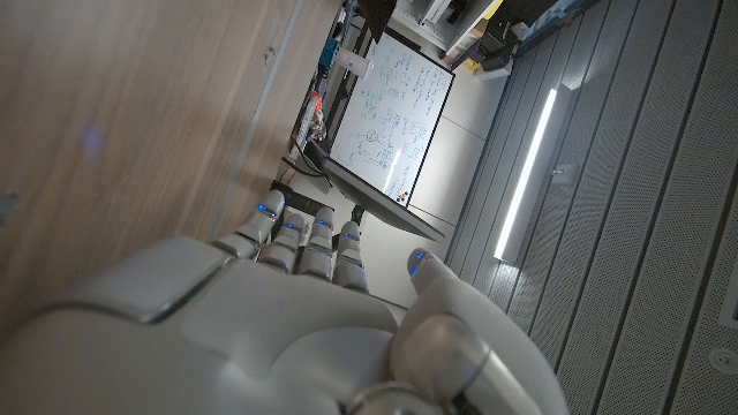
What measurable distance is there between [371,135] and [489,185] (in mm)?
1161

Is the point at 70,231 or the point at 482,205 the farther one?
the point at 482,205

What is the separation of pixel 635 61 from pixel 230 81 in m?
2.207

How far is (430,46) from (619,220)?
75.95 inches

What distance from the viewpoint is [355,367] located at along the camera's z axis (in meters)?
0.060

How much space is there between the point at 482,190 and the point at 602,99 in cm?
100.2

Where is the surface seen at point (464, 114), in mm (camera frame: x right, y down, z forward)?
(994, -910, 2538)

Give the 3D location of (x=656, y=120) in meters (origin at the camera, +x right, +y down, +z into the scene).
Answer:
(1.456, -0.429, 1.272)

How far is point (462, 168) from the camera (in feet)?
8.414

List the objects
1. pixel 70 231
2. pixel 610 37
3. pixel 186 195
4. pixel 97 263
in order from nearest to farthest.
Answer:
1. pixel 70 231
2. pixel 97 263
3. pixel 186 195
4. pixel 610 37

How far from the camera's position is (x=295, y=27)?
0.304m

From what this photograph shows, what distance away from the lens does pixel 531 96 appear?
86.71 inches

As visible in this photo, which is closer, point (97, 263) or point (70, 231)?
point (70, 231)

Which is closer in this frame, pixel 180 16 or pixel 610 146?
pixel 180 16

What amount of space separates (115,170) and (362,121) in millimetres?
2088

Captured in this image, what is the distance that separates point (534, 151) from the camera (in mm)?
1789

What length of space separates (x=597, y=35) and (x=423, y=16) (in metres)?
1.237

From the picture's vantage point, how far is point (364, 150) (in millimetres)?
2104

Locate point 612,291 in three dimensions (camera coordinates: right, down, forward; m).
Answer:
(1.181, 0.339, 1.213)

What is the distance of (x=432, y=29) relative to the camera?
2.241 meters

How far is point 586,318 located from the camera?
4.186 ft

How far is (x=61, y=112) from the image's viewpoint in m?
0.086

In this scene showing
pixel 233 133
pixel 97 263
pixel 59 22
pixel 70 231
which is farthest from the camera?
pixel 233 133
